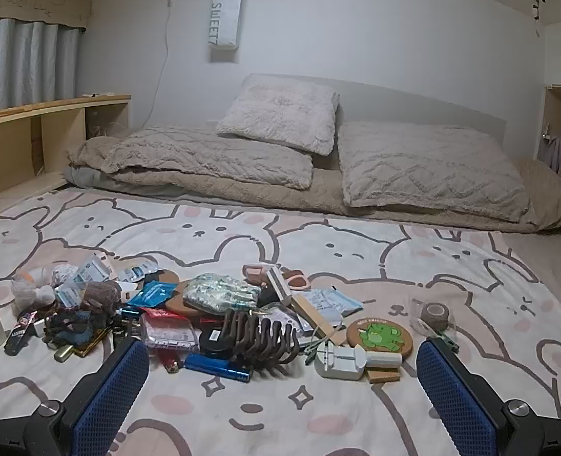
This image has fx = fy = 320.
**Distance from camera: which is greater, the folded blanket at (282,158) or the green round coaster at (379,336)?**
the folded blanket

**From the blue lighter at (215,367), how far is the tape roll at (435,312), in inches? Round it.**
13 inches

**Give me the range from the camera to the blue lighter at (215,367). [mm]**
341 millimeters

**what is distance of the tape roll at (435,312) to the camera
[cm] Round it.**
44 centimeters

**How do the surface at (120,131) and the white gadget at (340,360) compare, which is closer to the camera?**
the white gadget at (340,360)

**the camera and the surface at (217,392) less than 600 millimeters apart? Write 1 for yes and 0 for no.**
1

